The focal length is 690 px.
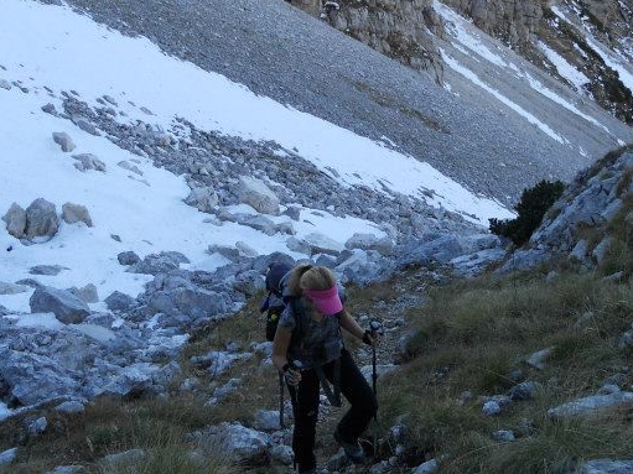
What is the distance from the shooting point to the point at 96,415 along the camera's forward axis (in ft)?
19.8

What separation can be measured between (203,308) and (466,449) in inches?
215

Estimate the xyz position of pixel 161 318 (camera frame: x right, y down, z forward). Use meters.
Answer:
(-1.98, 1.02, 9.05)

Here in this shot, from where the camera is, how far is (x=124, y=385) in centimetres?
701

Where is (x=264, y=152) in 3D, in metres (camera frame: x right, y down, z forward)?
(-1.24, -2.04, 16.41)

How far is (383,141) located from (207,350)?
1555 cm

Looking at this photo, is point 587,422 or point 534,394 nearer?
point 587,422

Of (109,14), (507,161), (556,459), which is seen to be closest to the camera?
(556,459)

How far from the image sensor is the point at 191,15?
2411 centimetres

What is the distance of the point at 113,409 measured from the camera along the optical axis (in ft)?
20.1

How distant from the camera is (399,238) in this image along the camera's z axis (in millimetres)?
14645

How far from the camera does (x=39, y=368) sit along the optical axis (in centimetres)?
695

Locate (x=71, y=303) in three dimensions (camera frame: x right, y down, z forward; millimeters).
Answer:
(-2931, 774, 8454)

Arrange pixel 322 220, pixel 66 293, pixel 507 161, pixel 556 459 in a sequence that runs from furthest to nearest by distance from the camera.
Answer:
pixel 507 161
pixel 322 220
pixel 66 293
pixel 556 459

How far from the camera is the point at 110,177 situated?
11.9 metres

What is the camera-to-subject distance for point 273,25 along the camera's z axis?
27.9 m

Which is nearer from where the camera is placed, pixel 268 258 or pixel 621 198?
pixel 621 198

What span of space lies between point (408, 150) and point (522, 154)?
28.4 ft

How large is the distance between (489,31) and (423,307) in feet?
197

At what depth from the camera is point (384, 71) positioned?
30.8 m

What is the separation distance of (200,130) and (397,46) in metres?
27.0

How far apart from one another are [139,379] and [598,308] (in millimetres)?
4495

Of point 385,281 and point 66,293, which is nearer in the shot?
point 66,293
